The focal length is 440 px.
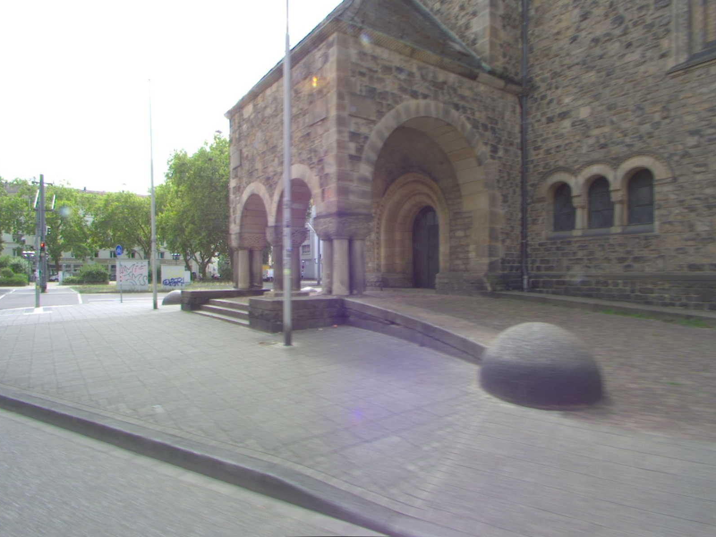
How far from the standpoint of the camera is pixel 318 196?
10.7 m

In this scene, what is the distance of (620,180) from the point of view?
39.4 feet

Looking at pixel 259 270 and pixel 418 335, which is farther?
pixel 259 270

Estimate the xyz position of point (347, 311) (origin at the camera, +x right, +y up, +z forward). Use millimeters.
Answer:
(-238, -930, 9788)

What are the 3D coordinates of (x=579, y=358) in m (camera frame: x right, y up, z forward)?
(2.24, -0.88, 4.55)

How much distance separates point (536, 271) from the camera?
1390 cm

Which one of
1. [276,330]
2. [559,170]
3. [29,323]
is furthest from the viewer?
[559,170]

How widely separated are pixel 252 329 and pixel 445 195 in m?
8.05

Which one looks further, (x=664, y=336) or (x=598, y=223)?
(x=598, y=223)

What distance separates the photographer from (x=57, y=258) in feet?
252

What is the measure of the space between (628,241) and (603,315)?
2779 millimetres

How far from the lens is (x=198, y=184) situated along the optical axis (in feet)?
182

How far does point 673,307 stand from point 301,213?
980 cm

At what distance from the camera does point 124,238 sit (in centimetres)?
7812

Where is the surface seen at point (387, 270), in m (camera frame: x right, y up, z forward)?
(1.14, -0.07, 17.19)

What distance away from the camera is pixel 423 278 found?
16872 mm

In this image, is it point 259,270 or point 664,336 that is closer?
point 664,336

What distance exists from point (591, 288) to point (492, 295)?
8.54 feet

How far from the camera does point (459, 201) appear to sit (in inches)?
558

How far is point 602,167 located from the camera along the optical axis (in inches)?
488

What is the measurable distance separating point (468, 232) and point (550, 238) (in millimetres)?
2406

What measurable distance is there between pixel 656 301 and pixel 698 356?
17.9 feet

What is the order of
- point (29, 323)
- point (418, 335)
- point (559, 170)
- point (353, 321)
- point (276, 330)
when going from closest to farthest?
1. point (418, 335)
2. point (276, 330)
3. point (353, 321)
4. point (29, 323)
5. point (559, 170)
